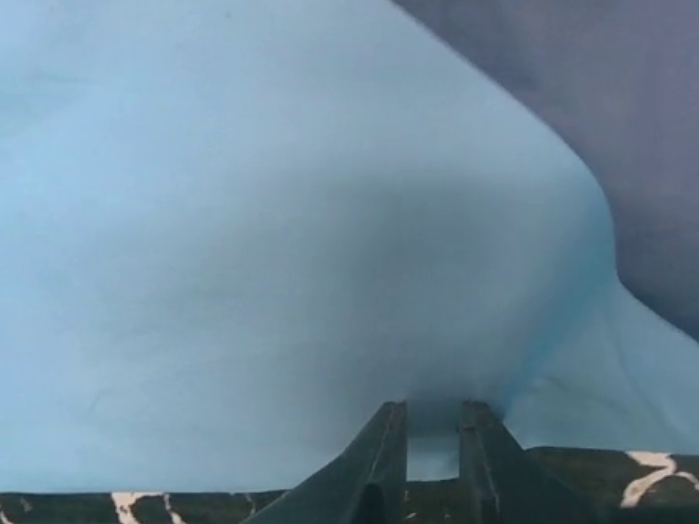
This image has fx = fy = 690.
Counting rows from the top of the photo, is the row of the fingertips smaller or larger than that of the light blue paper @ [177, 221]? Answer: Larger
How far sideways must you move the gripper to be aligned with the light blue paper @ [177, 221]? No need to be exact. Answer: Left by 2 in
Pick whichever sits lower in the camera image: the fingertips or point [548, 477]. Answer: Point [548, 477]
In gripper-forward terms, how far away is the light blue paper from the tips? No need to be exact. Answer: Roughly 1 in
